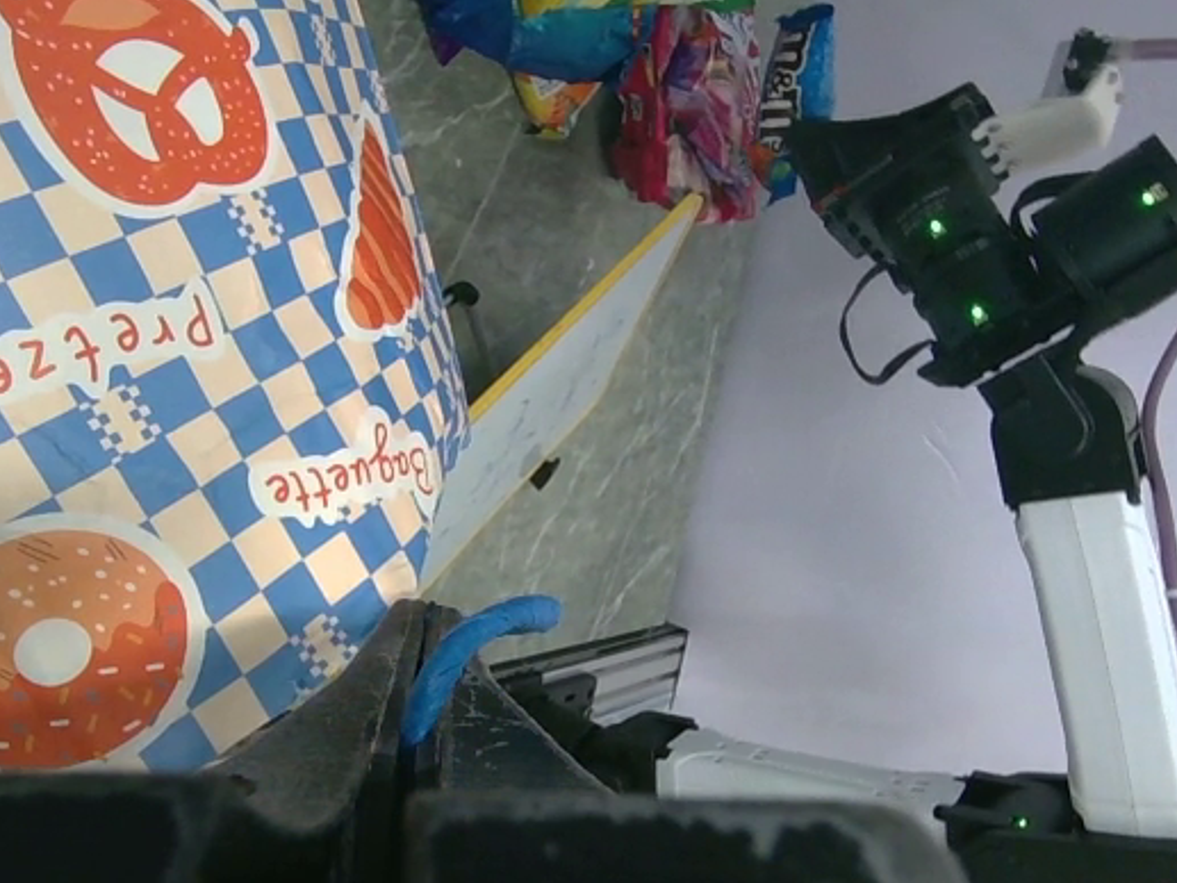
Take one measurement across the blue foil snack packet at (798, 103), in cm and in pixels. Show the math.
Actual size ≈ 4.7 cm
Endpoints: (760, 98), (835, 108)
Size in the image = √((835 − 760)² + (108 − 98)²) = 76 px
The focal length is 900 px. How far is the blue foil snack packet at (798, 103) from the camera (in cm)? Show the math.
Distance = focal length × actual size ÷ size in the image = 900 × 4.7 ÷ 76 = 55.7 cm
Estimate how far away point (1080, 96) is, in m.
0.460
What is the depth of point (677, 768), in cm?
63.0
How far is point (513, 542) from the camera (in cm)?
69.3
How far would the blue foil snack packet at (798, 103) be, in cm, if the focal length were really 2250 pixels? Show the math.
Distance = focal length × actual size ÷ size in the image = 2250 × 4.7 ÷ 76 = 139.1 cm
